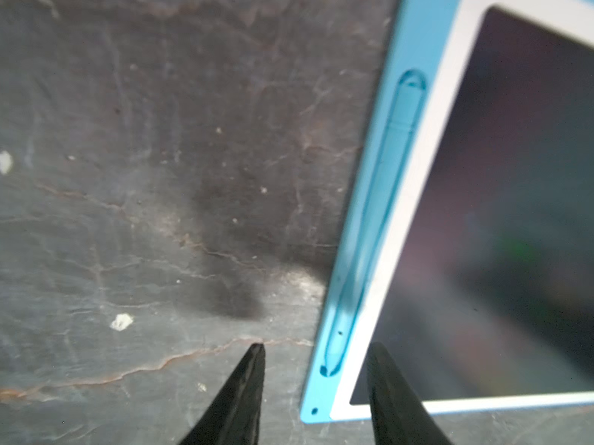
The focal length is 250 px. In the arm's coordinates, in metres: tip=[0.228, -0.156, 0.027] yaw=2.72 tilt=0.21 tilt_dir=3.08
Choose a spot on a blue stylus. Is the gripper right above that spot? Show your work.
Blue stylus: pixel (376, 216)
Where the gripper would land: (304, 325)
Gap right in the picture ≈ 0.027 m
Gap up in the picture ≈ 0.046 m
Picture right, in the arm's axes = (cos(yaw), sin(yaw)) = (cos(2.72), sin(2.72)) = (-0.912, 0.409)
Picture up, in the arm's axes = (-sin(yaw), cos(yaw)) = (-0.409, -0.912)
Move = gap right · picture right + gap up · picture up = 0.027 · (-0.912, 0.409) + 0.046 · (-0.409, -0.912) = (-0.043, -0.031) m
Goal = tip + move = (0.228, -0.156) + (-0.043, -0.031) = (0.185, -0.187) m
Length of the move = √((-0.043)² + (-0.031)²) = 0.053 m
Lined up (within 0.02 m)? 0.053 ≥ 0.02, so no
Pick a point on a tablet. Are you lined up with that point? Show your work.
Tablet: pixel (537, 192)
Where the gripper would land: (304, 325)
Gap right in the picture ≈ 0.094 m
Gap up in the picture ≈ 0.052 m
Picture right, in the arm's axes = (cos(yaw), sin(yaw)) = (cos(2.72), sin(2.72)) = (-0.912, 0.409)
Picture up, in the arm's axes = (-sin(yaw), cos(yaw)) = (-0.409, -0.912)
Move = gap right · picture right + gap up · picture up = 0.094 · (-0.912, 0.409) + 0.052 · (-0.409, -0.912) = (-0.107, -0.009) m
Goal = tip + move = (0.228, -0.156) + (-0.107, -0.009) = (0.121, -0.165) m
Length of the move = √((-0.107)² + (-0.009)²) = 0.107 m
Lined up (within 0.02 m)? 0.107 ≥ 0.02, so no
